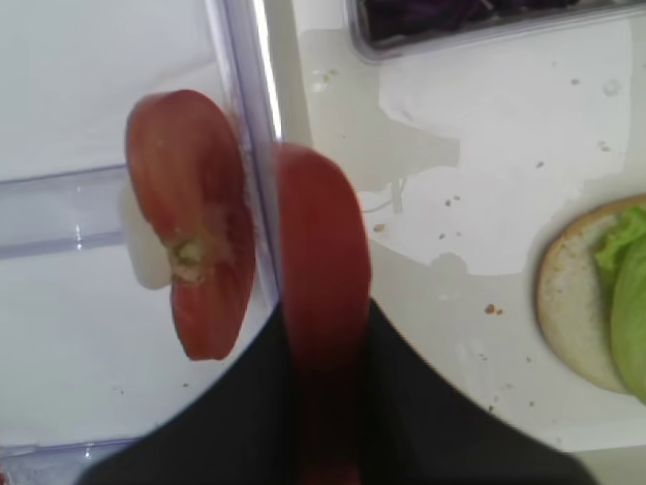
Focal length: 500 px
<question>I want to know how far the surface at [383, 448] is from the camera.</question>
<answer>2.6 inches</answer>
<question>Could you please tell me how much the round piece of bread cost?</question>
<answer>Sorry, I can't tell its price from the photo.</answer>
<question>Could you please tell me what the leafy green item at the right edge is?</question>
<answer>It appears to be lettuce.</answer>
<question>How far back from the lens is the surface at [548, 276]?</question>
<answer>8.2 inches</answer>
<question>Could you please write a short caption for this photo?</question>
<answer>A close view of sandwich ingredients on a pale, crumb-strewn work surface.</answer>
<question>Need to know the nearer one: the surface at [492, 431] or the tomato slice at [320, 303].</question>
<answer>the surface at [492, 431]</answer>
